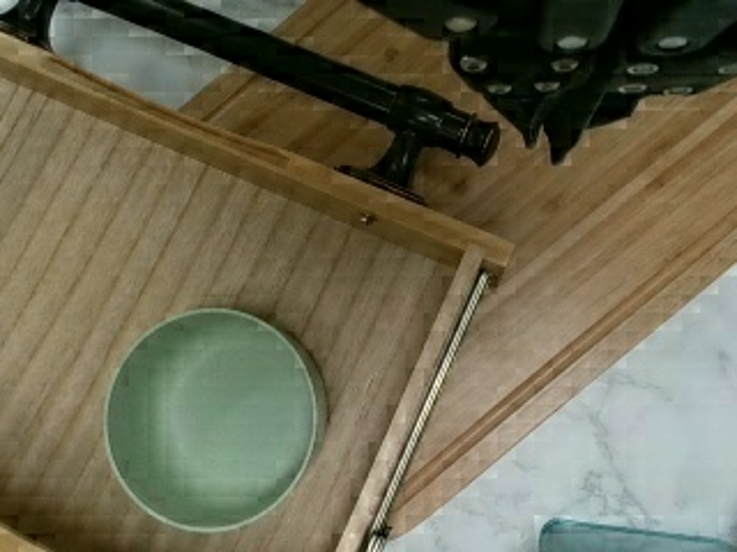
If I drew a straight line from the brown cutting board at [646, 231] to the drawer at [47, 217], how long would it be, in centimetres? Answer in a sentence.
The direct distance between the brown cutting board at [646, 231] and the drawer at [47, 217] works out to 36.7 centimetres.
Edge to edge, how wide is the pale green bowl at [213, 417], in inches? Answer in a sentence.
The breadth of the pale green bowl at [213, 417] is about 4.6 inches.
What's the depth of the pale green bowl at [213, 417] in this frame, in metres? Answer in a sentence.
The z-distance from the camera to the pale green bowl at [213, 417] is 0.415 metres.
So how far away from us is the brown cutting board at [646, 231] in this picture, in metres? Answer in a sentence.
The distance between the lens and the brown cutting board at [646, 231] is 0.426 metres.
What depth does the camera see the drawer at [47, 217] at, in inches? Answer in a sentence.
The z-distance from the camera to the drawer at [47, 217] is 17.4 inches.
